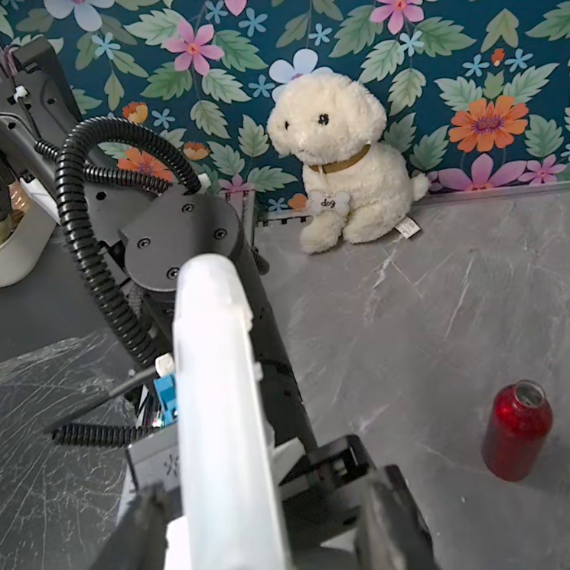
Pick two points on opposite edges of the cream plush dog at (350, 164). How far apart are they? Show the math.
Actual span ≈ 22.3 cm
Edge pixels: (322, 70), (373, 240)
Span in the image = √((373 - 322)² + (240 - 70)²) = 177 px
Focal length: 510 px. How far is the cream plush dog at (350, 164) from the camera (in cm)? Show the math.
Distance from the camera = focal length · actual span / span in the image = 510 · 22.3 / 177 = 64.3 cm
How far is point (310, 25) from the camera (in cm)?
63.4
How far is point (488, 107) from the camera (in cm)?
69.6
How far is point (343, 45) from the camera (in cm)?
64.7
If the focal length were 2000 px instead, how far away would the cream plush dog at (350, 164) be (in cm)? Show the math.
Distance from the camera = focal length · actual span / span in the image = 2000 · 22.3 / 177 = 252.0 cm
